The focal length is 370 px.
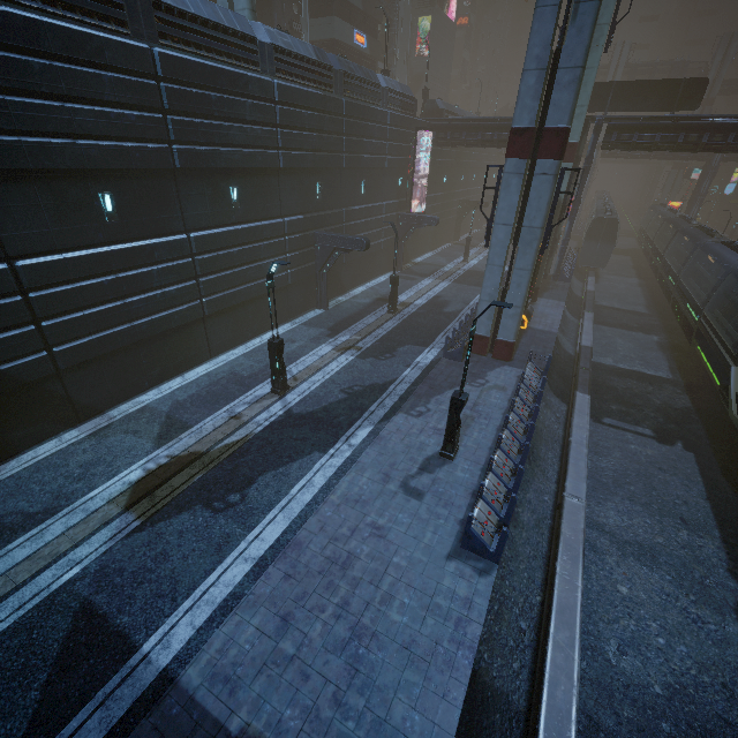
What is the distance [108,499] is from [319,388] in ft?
27.4

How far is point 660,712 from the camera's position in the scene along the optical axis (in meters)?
7.85

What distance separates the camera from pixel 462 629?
8.12m

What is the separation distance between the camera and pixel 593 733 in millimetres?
7512

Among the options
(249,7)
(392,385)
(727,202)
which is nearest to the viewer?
(392,385)

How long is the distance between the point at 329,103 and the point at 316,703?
25.2 m

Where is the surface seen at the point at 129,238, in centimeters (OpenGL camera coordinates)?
(-876, 479, -1351)

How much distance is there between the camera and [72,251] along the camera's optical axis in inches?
474

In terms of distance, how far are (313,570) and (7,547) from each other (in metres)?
7.84

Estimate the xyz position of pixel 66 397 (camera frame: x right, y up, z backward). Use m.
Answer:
(-10.71, -1.00, -13.05)

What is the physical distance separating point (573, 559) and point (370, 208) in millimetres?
25156

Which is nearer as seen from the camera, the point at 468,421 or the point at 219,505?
the point at 219,505

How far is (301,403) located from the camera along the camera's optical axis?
15.3 m

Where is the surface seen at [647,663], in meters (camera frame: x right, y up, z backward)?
(6.50, -6.87, -8.61)

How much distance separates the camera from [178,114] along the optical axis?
13.9 meters

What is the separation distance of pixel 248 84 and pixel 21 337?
13322 mm

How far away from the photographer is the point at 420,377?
17.5 meters

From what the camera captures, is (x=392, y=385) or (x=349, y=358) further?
(x=349, y=358)

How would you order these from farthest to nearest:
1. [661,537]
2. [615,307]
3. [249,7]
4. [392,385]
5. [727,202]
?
[727,202], [615,307], [249,7], [392,385], [661,537]

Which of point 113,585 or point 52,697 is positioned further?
point 113,585

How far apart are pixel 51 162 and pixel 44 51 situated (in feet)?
9.05

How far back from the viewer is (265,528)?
10125 millimetres

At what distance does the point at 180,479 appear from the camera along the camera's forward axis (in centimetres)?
1155
